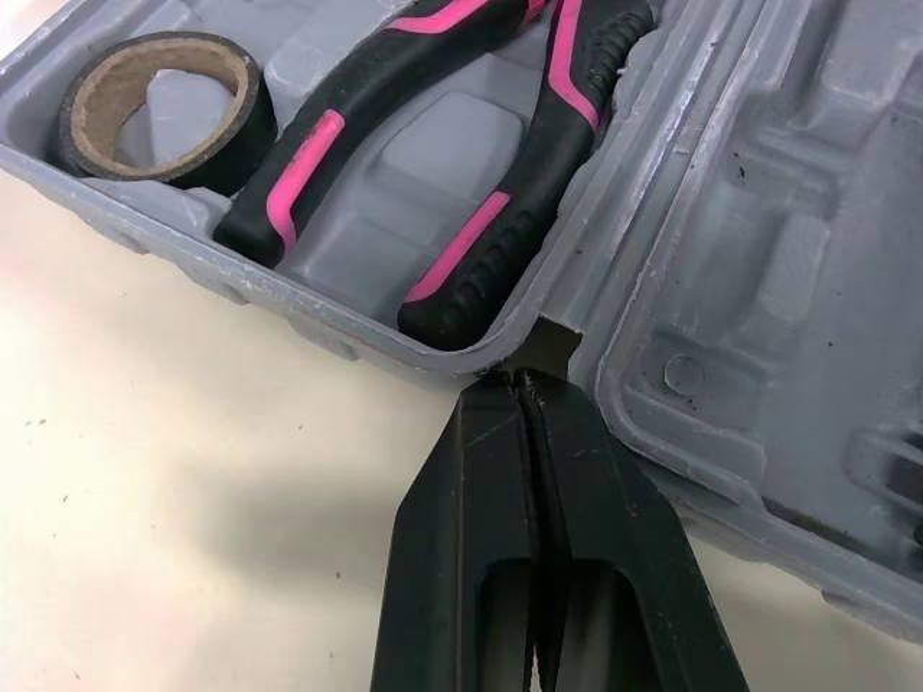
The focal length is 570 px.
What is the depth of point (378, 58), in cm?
12.3
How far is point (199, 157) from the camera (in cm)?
11.6
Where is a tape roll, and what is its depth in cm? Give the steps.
Location: (107, 92)
Endpoints: (67, 94), (275, 122)
Size in pixels = sqrt((275 - 67)**2 + (122 - 94)**2) = 210 px
Physical size ~ 4.4 cm
Distance = focal length * physical size / size in pixels = 570 * 4.4 / 210 = 11.9 cm
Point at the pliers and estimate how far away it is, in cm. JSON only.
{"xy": [434, 36], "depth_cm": 12.5}
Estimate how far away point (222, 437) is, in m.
0.107
